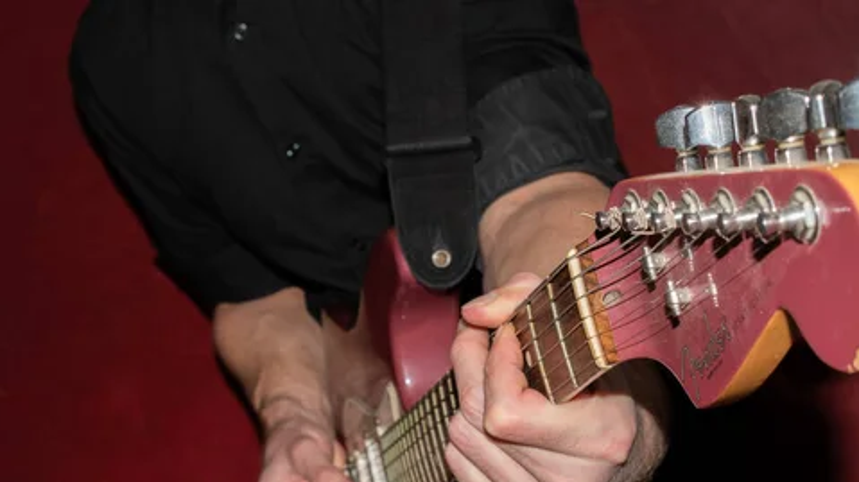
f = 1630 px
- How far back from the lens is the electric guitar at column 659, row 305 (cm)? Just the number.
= 111.3
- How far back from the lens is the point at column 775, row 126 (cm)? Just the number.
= 97.4
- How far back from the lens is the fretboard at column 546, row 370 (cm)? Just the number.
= 123.2
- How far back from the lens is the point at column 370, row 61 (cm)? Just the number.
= 171.1
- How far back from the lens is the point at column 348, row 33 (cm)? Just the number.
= 170.1
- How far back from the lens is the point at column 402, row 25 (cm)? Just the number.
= 162.8
